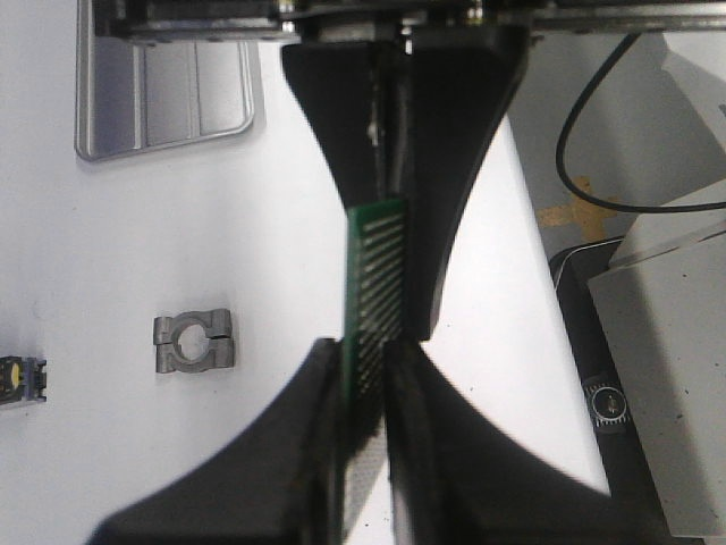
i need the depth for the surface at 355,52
About 4.3 in from the camera.
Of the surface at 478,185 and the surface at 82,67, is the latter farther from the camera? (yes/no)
Yes
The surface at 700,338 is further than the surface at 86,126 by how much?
Estimated 8.4 in.
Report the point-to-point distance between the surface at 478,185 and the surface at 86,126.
Close to 12.1 in.
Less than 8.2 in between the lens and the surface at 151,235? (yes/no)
No
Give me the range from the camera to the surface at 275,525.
Approximately 2.2 in.
